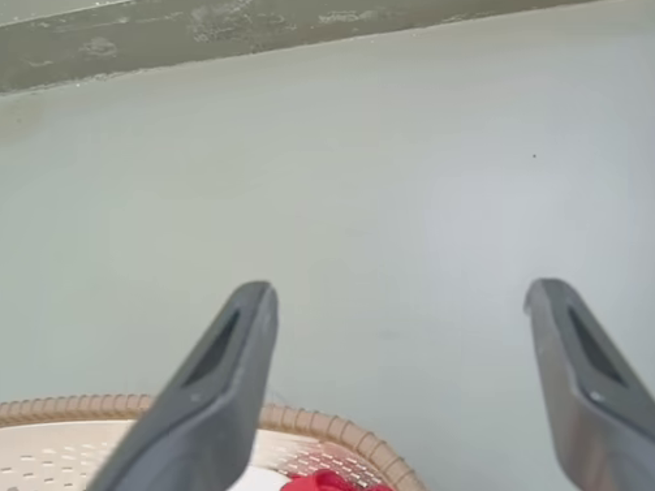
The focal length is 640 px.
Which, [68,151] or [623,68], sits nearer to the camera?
[623,68]

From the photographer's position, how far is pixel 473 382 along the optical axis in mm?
365

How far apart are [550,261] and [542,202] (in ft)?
0.14

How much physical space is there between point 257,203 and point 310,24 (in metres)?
0.16

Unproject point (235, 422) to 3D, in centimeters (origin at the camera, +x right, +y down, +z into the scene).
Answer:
(-1.2, 2.4, 8.7)

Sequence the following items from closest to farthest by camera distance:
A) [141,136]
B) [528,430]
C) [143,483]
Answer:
[143,483]
[528,430]
[141,136]

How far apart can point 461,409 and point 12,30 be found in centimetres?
48.4

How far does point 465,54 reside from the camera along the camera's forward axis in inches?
18.67

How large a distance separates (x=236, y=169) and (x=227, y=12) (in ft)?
0.42

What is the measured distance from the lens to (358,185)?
0.46 metres

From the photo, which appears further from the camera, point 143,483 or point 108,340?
point 108,340

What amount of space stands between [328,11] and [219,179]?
0.16 meters

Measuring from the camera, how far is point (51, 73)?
60.1 cm

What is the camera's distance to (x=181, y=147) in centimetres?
53.0

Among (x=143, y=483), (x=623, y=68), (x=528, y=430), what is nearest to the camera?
(x=143, y=483)

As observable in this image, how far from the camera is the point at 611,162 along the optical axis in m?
0.40

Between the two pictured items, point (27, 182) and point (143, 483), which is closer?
point (143, 483)

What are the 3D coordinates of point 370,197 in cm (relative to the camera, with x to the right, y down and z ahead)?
(3.1, -3.4, 44.7)

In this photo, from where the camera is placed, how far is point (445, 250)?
1.345 feet

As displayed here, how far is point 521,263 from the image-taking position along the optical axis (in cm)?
38.9

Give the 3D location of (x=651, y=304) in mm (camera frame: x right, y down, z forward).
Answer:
(186, 34, 352)

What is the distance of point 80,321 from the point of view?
48.6cm

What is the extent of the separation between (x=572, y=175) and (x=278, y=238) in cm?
20.5
